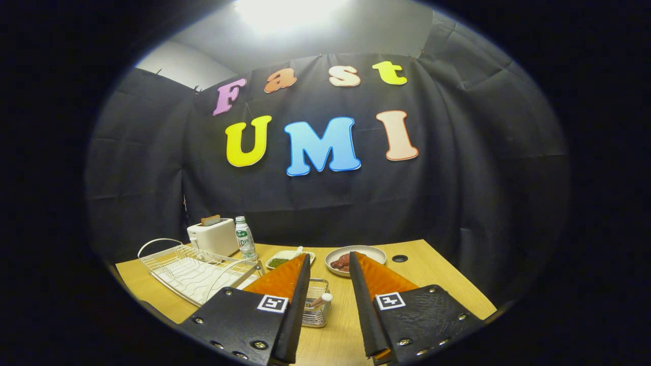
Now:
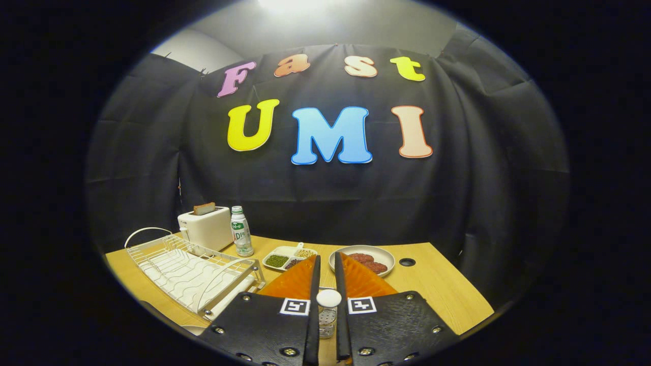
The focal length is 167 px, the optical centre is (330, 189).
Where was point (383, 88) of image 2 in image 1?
[367, 96]
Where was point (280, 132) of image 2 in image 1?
[274, 146]
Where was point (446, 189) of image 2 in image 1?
[436, 187]
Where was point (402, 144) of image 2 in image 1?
[388, 148]
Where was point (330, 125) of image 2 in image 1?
[320, 137]
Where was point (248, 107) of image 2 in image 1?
[243, 124]
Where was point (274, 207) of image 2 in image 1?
[274, 215]
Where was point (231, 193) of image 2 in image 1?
[234, 206]
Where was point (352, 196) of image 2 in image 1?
[345, 201]
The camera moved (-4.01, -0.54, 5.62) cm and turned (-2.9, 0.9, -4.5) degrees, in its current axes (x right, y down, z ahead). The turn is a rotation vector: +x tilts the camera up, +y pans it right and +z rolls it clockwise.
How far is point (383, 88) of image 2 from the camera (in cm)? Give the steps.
Same point in image 1: (367, 96)
Lens distortion: too large to triangulate
Depth by eye ≈ 65.7 cm
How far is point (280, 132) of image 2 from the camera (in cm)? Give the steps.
Same point in image 1: (274, 146)
Lens distortion: too large to triangulate
Depth by eye ≈ 69.9 cm
